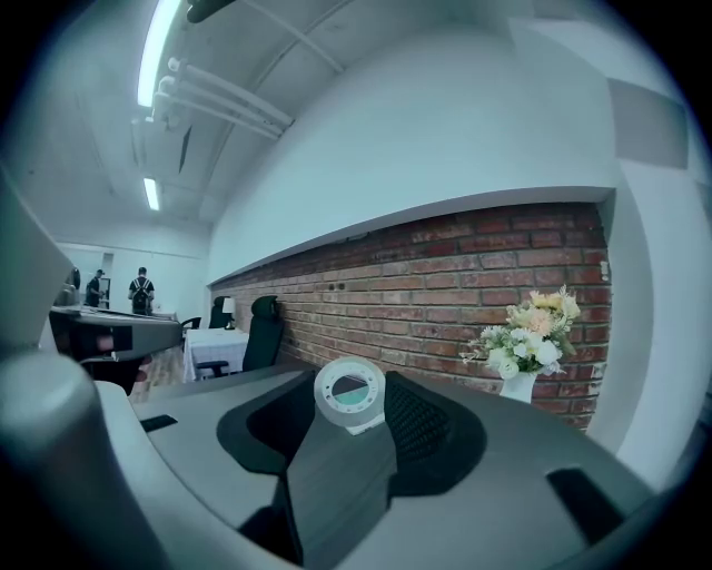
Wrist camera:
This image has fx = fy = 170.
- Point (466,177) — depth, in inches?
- 15.0 in.
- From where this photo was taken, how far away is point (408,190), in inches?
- 19.3 in.
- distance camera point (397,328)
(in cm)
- 63.5 cm.
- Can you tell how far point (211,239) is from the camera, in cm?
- 308.9 cm.
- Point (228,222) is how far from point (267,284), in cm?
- 160.8 cm.
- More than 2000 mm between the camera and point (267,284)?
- Nope.
